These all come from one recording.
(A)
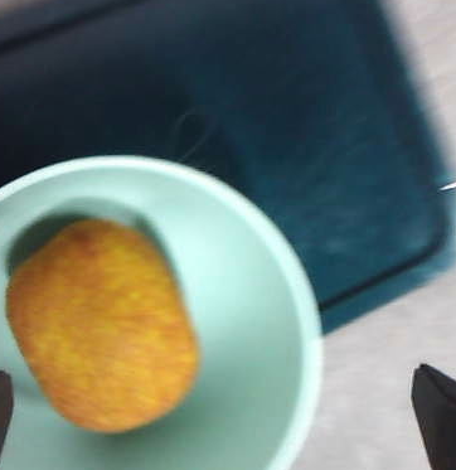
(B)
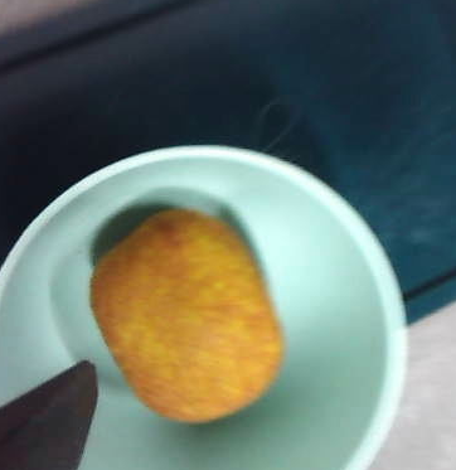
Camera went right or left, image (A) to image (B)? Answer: Left.
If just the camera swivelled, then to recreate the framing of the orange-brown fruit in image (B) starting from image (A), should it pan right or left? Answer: Left.
